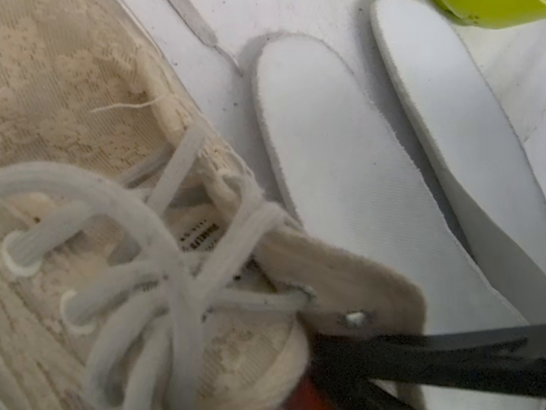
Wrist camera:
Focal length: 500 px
- distance camera to pixel (296, 284): 0.135 m
- camera-to-shoe at (8, 78) distance: 0.114 m
- pixel (529, 259) depth (from camera): 0.270 m
